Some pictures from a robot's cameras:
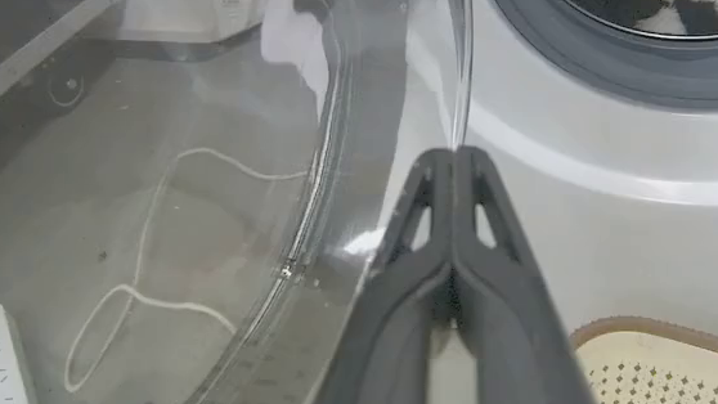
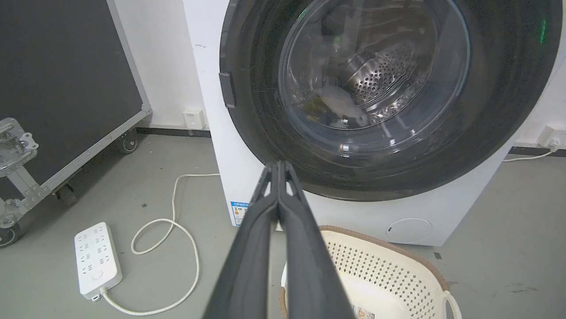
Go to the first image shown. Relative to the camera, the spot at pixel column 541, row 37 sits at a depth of 437 mm.
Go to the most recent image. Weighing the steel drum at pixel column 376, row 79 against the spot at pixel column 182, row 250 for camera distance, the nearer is the steel drum at pixel column 376, row 79.
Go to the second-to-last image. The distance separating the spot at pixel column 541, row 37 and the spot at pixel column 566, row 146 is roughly 98 mm.
